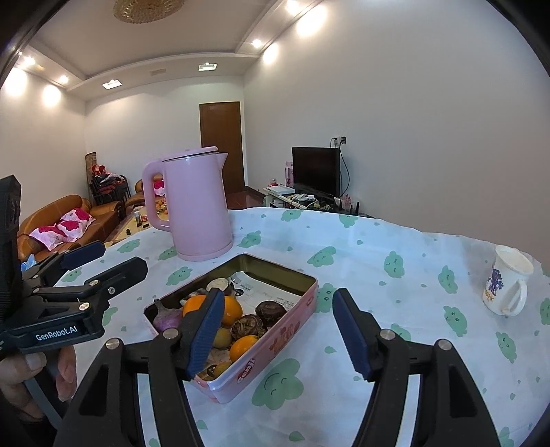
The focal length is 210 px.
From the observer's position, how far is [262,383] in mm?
183

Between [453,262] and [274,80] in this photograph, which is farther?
[274,80]

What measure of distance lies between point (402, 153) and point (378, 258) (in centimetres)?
123.4

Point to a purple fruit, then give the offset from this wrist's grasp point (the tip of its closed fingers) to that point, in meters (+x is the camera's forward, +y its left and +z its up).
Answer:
[167,317], offset (0.080, 0.128, -0.058)

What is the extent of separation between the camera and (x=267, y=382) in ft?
0.602

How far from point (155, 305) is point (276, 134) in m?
3.048

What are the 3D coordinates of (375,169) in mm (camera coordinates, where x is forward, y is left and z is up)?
(1472, -772, 519)

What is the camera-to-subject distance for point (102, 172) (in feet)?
9.180

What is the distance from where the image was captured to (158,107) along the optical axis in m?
3.167

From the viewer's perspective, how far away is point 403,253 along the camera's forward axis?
0.369 m

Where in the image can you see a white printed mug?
(507,285)

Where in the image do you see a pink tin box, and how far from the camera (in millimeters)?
(285, 335), 225 millimeters

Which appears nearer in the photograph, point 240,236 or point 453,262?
point 453,262

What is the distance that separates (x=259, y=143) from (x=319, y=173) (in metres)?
2.002

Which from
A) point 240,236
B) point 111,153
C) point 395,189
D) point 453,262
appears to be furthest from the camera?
point 111,153

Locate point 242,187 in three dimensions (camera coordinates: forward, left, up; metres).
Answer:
(4.515, 0.767, 1.052)

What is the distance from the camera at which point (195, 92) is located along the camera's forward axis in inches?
133.09

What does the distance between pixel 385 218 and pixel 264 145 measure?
2.520 metres

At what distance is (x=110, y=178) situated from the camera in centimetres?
281.4

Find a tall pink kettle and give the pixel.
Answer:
(198,206)

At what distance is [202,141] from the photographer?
3830 mm
